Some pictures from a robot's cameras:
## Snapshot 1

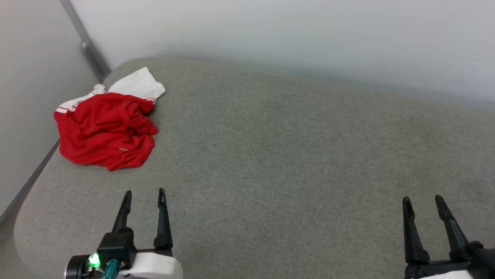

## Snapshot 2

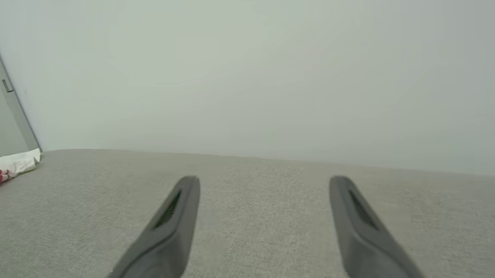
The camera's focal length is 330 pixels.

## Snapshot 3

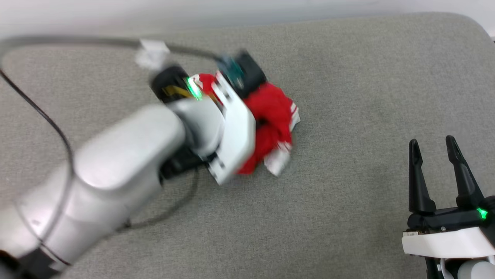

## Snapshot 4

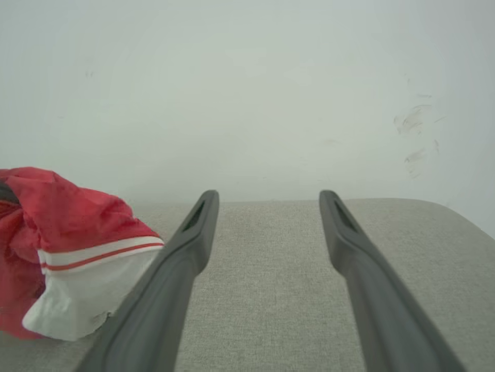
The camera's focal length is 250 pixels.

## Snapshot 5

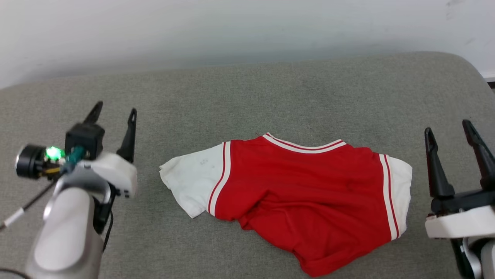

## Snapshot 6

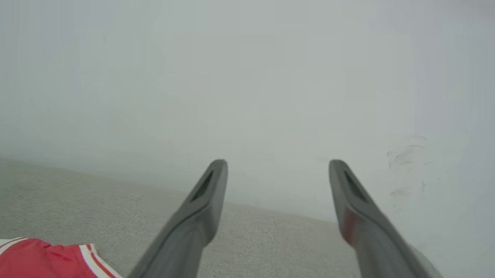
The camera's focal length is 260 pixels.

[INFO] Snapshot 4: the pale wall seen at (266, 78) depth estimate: 554 mm.
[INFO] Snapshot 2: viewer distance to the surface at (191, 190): 101 mm.
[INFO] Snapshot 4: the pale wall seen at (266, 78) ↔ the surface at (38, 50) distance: 527 mm.
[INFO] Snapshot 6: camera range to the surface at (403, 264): 58 mm.
